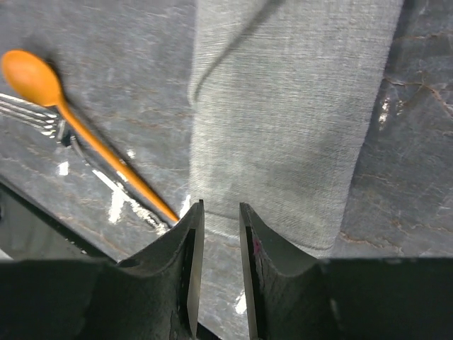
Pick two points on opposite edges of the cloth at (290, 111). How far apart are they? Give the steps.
Actual size ≈ 9.8 cm
Opposite edges: (189, 89), (366, 129)
Apparent size = √((366 − 189)² + (129 − 89)²) = 181 px
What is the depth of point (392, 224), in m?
0.151
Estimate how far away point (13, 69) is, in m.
0.206
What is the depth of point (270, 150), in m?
0.145
